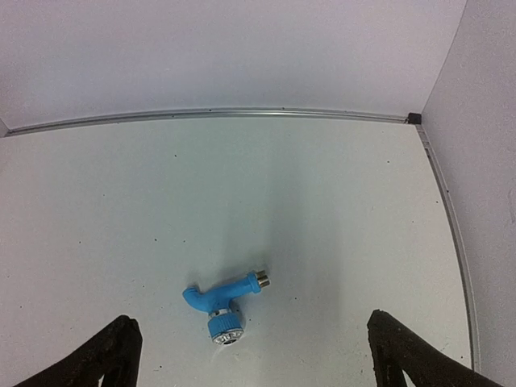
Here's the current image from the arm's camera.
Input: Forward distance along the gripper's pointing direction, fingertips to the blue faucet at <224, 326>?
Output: 0.128m.
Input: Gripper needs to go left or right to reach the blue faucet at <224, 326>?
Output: Left.
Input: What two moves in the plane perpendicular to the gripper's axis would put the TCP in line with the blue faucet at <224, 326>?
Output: Left 0.033m, down 0.173m.
